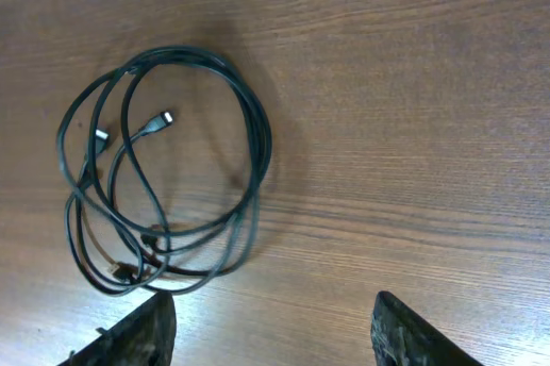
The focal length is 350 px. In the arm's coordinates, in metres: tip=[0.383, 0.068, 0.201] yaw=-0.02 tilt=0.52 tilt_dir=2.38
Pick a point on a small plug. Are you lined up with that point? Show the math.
Small plug: pixel (162, 121)
Where the gripper would land: (374, 213)
Error right in the image ~ -0.212 m
Error up in the image ~ 0.082 m
Image right, in the arm's axes = (cos(yaw), sin(yaw)) = (cos(-0.02), sin(-0.02)) = (1.000, -0.020)
Image up, in the arm's axes = (-sin(yaw), cos(yaw)) = (0.020, 1.000)
Move = error right * image right + error up * image up = -0.212 * (1.000, -0.020) + 0.082 * (0.020, 1.000) = (-0.210, 0.086) m
Target = tip + move = (0.383, 0.068) + (-0.210, 0.086) = (0.173, 0.154) m
Length of the move = sqrt((-0.210)**2 + 0.086**2) = 0.227 m
Lined up (within 0.02 m)? 0.227 >= 0.02, so no
